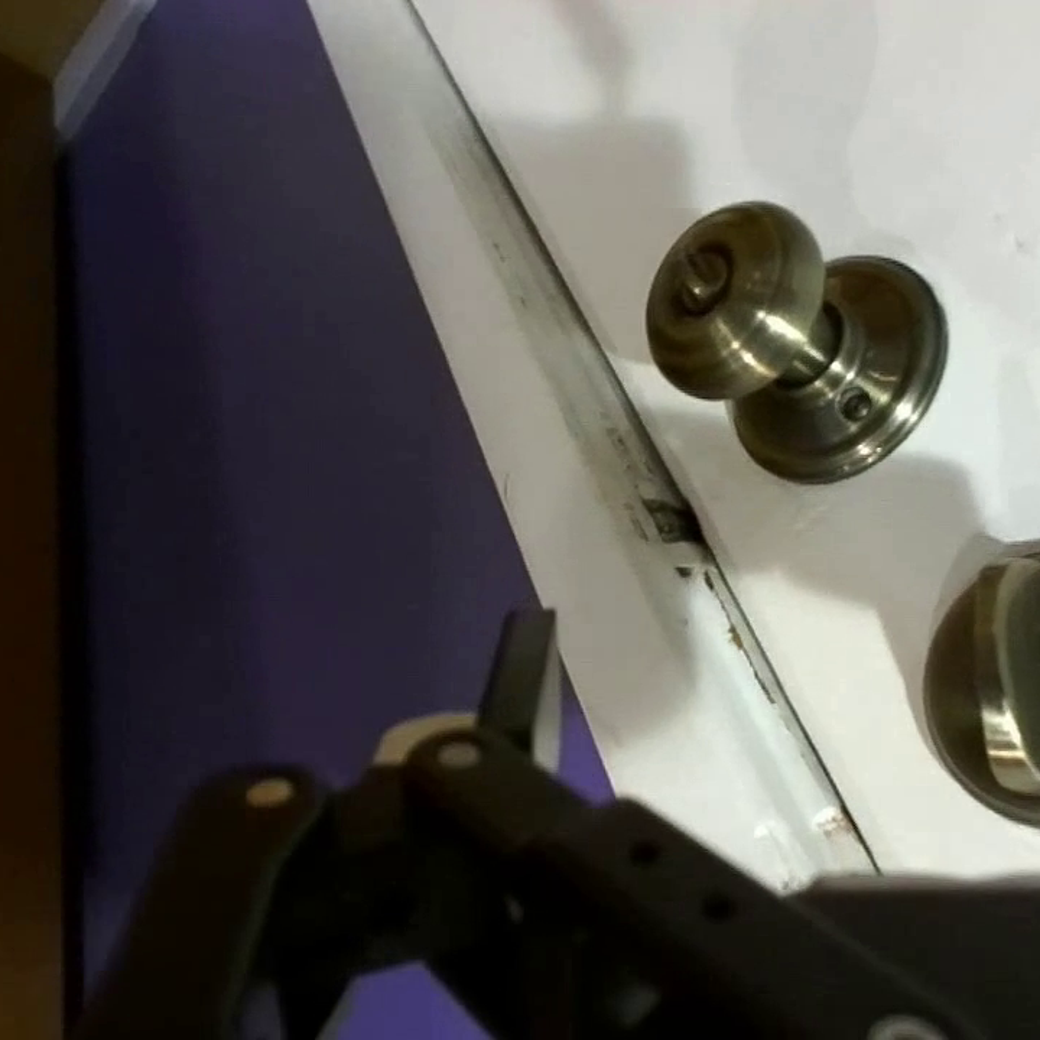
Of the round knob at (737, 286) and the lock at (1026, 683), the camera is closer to the lock.
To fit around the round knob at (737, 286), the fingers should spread 2 in.
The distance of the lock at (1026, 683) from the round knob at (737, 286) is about 4 in.
